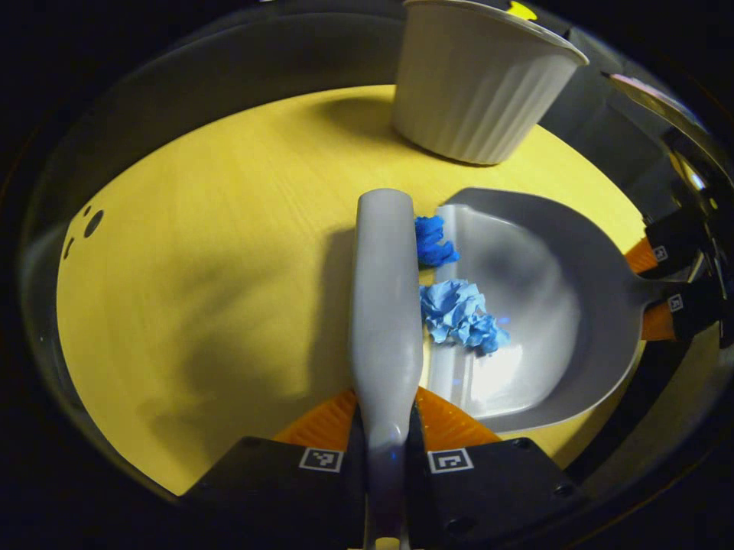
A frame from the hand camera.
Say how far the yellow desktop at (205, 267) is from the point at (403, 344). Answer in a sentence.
My estimate is 16.6 cm.
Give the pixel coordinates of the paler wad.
(461, 313)
